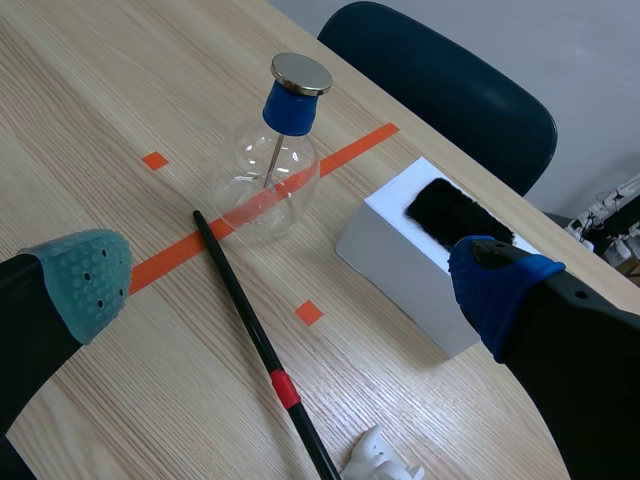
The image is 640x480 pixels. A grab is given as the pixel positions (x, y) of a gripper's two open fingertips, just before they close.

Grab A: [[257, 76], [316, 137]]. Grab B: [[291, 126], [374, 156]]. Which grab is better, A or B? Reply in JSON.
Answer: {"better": "A", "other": "finger_hits_object"}

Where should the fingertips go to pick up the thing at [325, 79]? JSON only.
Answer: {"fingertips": [[246, 97], [330, 127]]}

